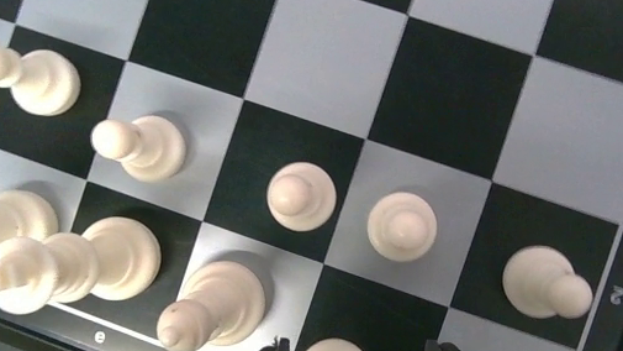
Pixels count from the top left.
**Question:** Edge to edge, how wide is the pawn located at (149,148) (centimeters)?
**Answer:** 1.4 cm

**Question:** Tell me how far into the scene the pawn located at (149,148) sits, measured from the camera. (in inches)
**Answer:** 4.5 in

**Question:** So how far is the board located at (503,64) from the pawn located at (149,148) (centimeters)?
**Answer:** 8.6 cm

